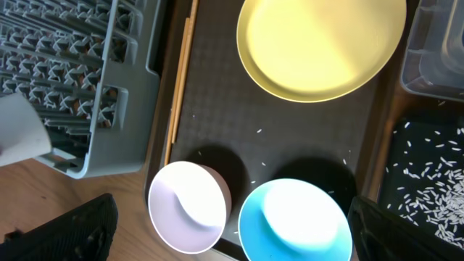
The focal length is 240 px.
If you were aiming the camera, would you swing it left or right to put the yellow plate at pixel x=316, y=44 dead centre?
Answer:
right
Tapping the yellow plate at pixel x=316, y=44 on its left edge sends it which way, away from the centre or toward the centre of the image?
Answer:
away from the centre
